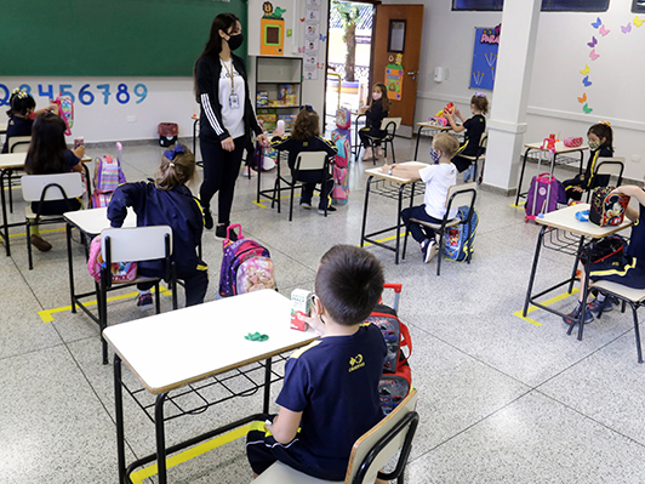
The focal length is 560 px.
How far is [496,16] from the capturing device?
9.23 metres

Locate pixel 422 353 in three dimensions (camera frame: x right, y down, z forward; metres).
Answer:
(0.58, 0.65, 3.24)

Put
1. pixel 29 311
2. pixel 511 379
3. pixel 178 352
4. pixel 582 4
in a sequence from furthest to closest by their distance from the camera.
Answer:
pixel 582 4 → pixel 29 311 → pixel 511 379 → pixel 178 352

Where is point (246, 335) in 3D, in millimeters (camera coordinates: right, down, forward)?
(-246, 307, 1886)

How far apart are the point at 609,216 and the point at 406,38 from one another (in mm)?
8222

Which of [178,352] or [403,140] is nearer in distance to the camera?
[178,352]

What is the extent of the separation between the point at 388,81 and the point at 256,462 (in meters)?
10.2

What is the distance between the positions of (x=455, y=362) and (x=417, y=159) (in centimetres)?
595

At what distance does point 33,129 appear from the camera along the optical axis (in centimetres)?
410

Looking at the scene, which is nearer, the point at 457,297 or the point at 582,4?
the point at 457,297

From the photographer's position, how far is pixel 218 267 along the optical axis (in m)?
4.33

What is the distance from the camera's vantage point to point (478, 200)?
21.7 feet

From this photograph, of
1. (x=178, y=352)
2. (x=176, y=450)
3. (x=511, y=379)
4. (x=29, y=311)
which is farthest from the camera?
(x=29, y=311)

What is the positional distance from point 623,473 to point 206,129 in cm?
354

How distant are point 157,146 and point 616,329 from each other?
7066 millimetres

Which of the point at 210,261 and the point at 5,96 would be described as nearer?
the point at 210,261

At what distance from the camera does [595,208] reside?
3.29 meters

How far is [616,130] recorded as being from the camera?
7885 mm

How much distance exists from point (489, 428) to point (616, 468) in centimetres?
56

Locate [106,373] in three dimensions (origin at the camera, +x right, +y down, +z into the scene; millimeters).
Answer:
(-1077, 656, 2940)

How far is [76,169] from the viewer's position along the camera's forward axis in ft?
14.4

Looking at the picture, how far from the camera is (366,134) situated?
8140 millimetres

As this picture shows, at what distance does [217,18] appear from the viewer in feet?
13.6
